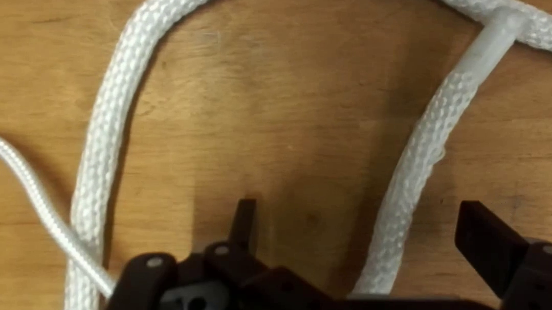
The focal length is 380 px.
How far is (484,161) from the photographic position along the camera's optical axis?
0.166 m

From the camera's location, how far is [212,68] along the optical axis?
0.166 metres

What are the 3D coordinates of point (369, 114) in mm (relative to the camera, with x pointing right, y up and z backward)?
(41, 18, -166)

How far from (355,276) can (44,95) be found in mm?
159

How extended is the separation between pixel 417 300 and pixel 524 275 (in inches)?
1.10

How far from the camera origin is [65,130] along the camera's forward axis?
0.549 feet

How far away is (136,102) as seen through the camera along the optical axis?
0.167m

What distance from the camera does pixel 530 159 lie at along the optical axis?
0.165 m

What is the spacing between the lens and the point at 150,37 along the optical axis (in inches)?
6.27

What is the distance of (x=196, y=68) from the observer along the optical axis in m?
0.166

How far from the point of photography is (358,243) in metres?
0.168

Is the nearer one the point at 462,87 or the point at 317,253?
the point at 462,87

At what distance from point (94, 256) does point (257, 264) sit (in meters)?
0.087

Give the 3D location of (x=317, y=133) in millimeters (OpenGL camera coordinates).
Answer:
(19, 10, -166)

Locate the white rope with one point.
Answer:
(422, 151)

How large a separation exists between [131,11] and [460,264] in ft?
0.602
